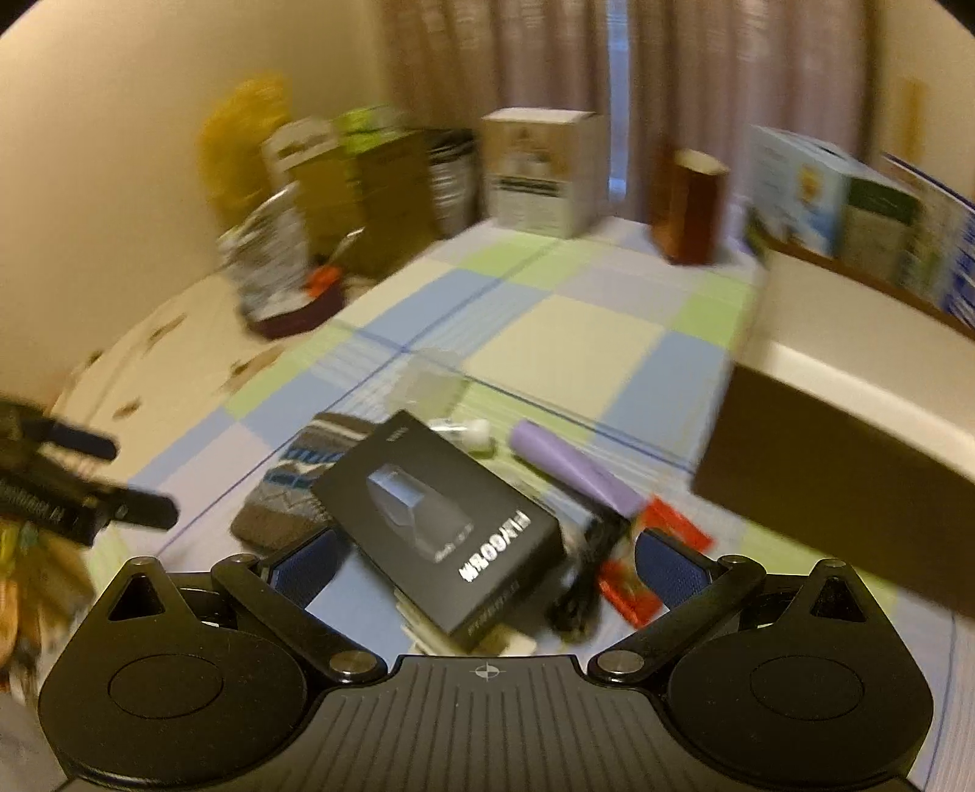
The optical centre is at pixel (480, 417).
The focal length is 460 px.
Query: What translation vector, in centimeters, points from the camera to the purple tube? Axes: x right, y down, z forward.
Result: 4.2, 2.0, 33.2
